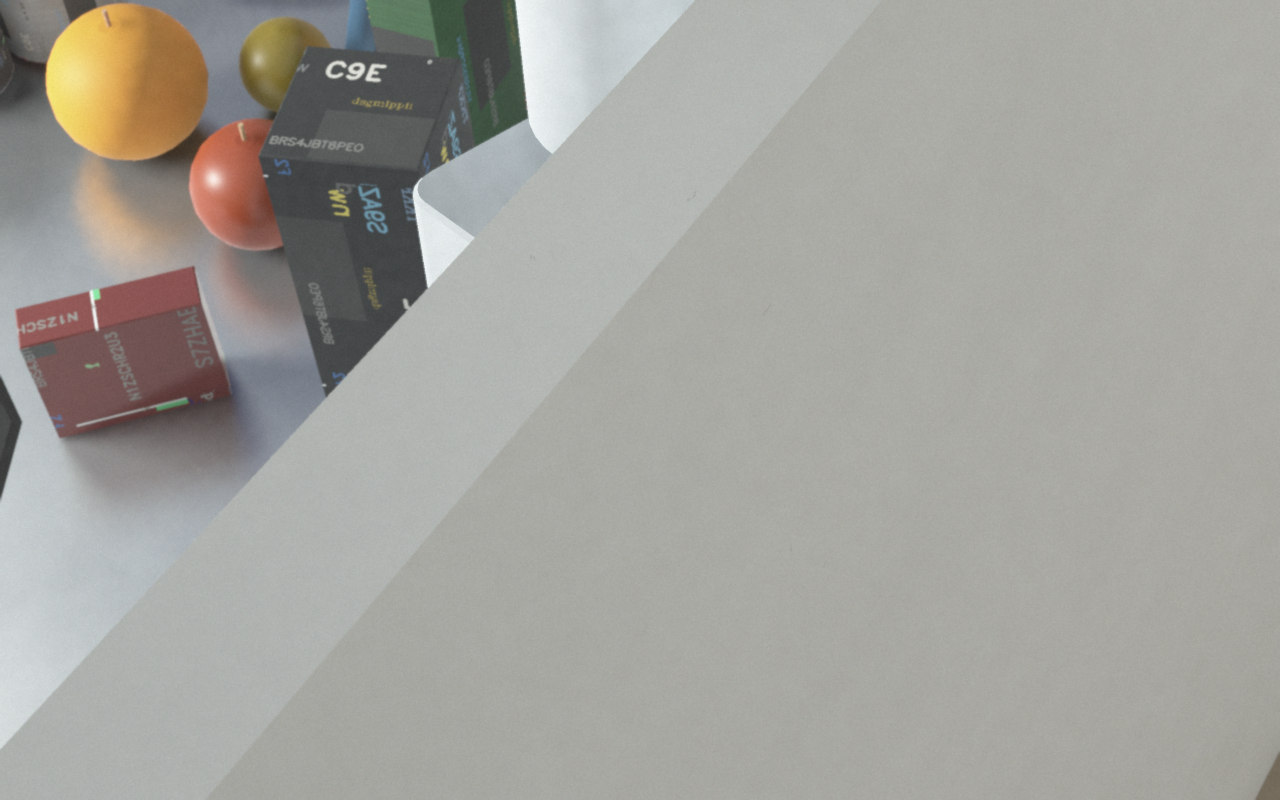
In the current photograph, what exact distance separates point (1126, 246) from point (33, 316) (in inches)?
25.79

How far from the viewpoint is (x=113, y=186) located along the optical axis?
3.615 feet

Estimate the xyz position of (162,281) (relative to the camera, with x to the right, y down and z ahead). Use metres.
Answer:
(-0.224, -0.056, 0.961)

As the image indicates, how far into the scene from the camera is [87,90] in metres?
1.057

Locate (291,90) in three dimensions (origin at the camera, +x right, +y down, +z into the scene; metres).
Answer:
(-0.140, -0.125, 0.826)

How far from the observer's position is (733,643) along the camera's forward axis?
29.8 cm

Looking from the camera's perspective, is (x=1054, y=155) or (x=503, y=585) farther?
(x=1054, y=155)

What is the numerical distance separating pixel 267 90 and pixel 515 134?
31.37 inches

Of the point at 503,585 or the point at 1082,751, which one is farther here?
the point at 1082,751

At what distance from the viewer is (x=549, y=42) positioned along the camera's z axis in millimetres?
306

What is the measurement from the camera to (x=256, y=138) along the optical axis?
40.40 inches

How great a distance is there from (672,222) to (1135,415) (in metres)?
0.297

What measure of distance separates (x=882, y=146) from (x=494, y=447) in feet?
0.283

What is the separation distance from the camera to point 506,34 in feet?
3.333

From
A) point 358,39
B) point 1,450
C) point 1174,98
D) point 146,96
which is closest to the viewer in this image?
point 1174,98

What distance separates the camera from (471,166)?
0.325 metres

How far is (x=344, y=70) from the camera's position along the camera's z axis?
2.729 feet
